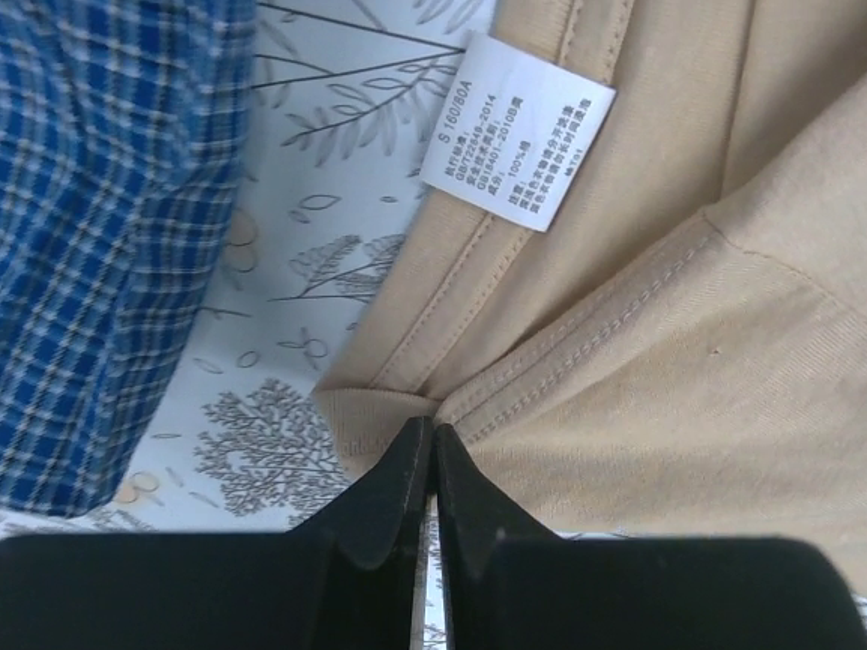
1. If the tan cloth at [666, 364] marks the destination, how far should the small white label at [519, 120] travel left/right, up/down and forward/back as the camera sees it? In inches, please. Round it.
2 right, 2 down, 1 forward
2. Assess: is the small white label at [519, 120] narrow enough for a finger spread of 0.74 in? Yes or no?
no
